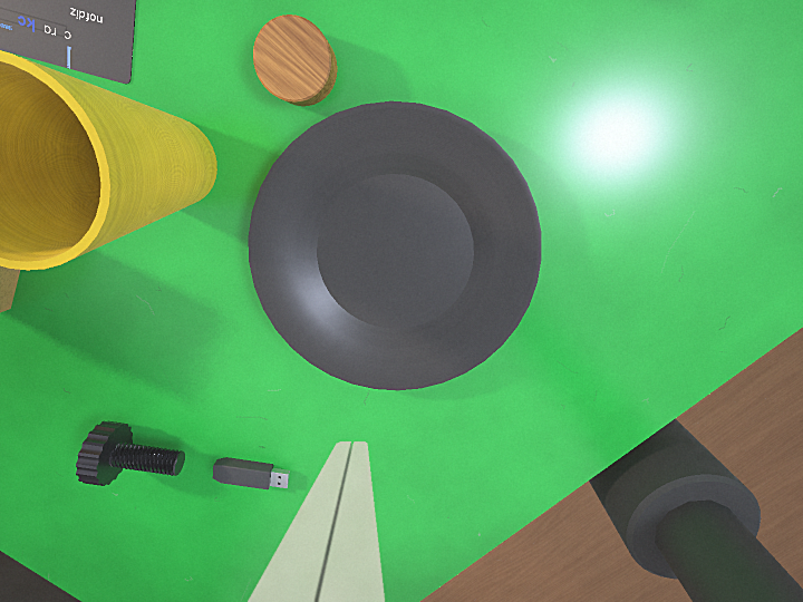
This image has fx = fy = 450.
(1) up or down in the picture so the gripper points at the cup
[A] up
[B] down
Solution: A
(2) Compute the left/right, up/down and forward/back components of the move to the USB stick, in the hand frame.
[A] right by 0.093 meters; down by 0.142 meters; forward by 0.158 meters
[B] left by 0.093 meters; up by 0.142 meters; forward by 0.158 meters
[C] left by 0.093 meters; down by 0.142 meters; forward by 0.158 meters
[D] right by 0.093 meters; up by 0.142 meters; forward by 0.158 meters
Solution: C
(3) What distance is the plate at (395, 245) from the robot's fingertips?
[A] 0.498 meters
[B] 0.167 meters
[C] 0.289 meters
[D] 0.097 meters
Solution: B
(4) how far in front of the tool tip is the cup, along the approach
[A] 0.121 meters
[B] 0.056 meters
Solution: A
(5) What about the card, within 0.4 meters of the jaw tips?
[A] Yes
[B] No
Solution: A
(6) To get the tool pointing straight at the bolt, which way do I go and by how much?
[A] right by 0.168 meters; up by 0.114 meters
[B] left by 0.168 meters; up by 0.114 meters
[C] left by 0.168 meters; down by 0.114 meters
[D] right by 0.168 meters; down by 0.114 meters
Solution: C
